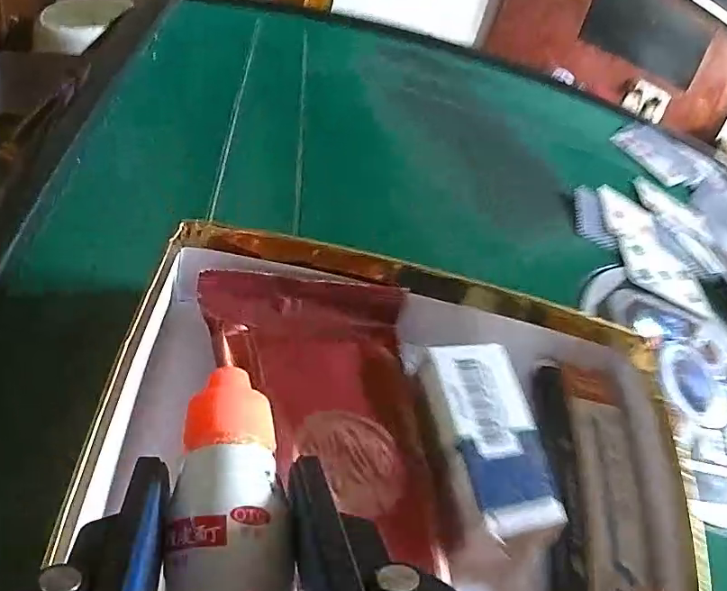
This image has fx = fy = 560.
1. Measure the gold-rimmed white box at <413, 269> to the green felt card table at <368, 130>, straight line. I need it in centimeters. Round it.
18
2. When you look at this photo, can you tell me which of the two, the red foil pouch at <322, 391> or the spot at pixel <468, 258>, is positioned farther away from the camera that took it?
spot at pixel <468, 258>
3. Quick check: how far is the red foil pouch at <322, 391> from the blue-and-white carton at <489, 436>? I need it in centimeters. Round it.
6
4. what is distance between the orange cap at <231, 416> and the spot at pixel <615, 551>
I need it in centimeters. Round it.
17
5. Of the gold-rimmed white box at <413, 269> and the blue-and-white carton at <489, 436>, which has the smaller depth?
blue-and-white carton
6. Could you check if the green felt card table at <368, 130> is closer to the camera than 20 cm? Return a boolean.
false
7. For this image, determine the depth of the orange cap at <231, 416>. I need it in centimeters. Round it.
11
